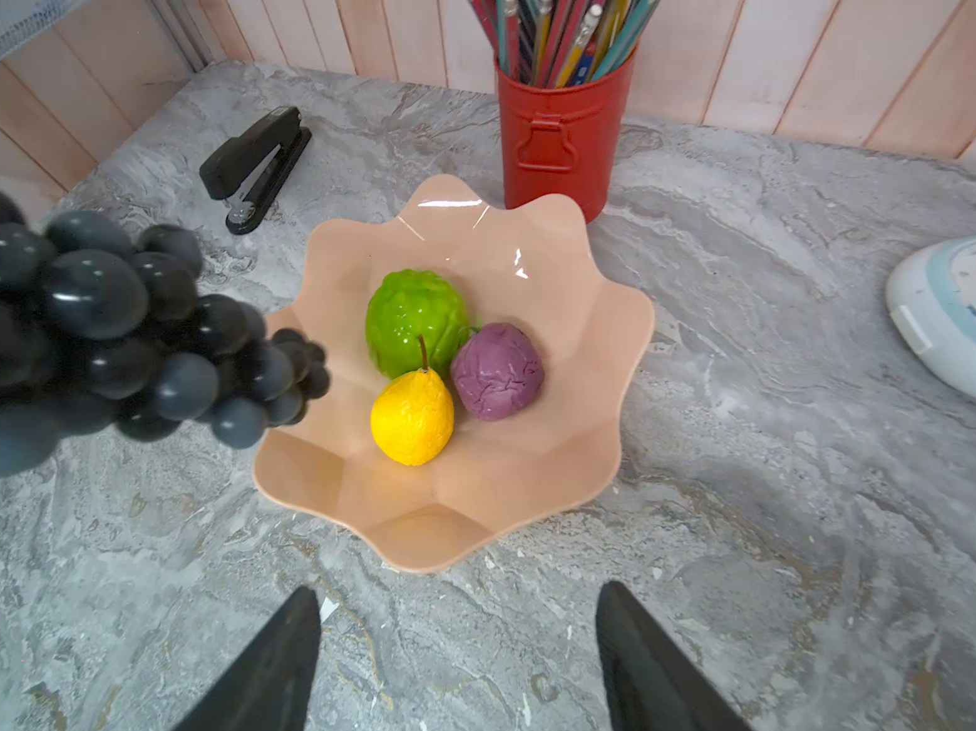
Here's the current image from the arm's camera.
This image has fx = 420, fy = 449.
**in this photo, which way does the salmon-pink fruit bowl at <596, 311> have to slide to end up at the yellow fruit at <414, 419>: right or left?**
left

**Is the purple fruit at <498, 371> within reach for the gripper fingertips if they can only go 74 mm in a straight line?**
nope

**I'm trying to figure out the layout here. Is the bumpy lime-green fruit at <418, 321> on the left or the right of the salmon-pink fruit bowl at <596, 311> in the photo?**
left

